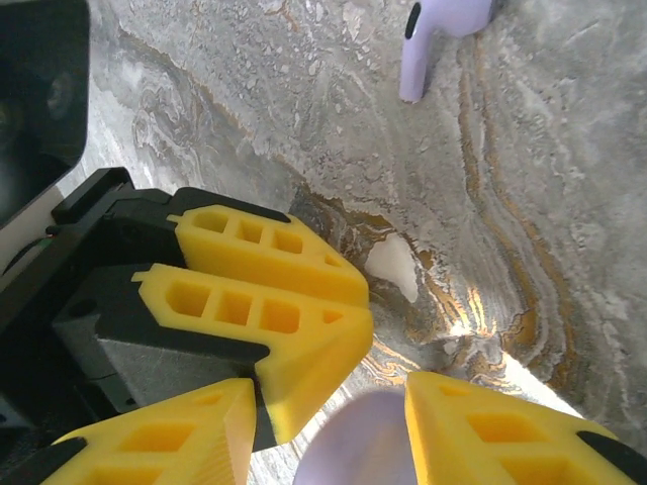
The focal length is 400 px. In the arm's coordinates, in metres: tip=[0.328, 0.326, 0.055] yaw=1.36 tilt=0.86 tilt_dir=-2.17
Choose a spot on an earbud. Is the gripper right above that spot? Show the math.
Earbud: at (457, 17)
Where the gripper would land: (424, 344)
Gap right in the picture ≈ 0.017 m
Gap up in the picture ≈ 0.084 m
Picture right, in the arm's axes = (cos(yaw), sin(yaw)) = (cos(1.36), sin(1.36)) = (0.209, 0.978)
Picture up, in the arm's axes = (-sin(yaw), cos(yaw)) = (-0.978, 0.209)
Move = gap right × picture right + gap up × picture up = 0.017 × (0.209, 0.978) + 0.084 × (-0.978, 0.209) = (-0.079, 0.034) m
New position = tip + move = (0.328, 0.326) + (-0.079, 0.034) = (0.249, 0.360) m
Distance to move = √((-0.079)² + 0.034²) = 0.086 m
Lined up (within 0.02 m)? 0.086 ≥ 0.02, so no
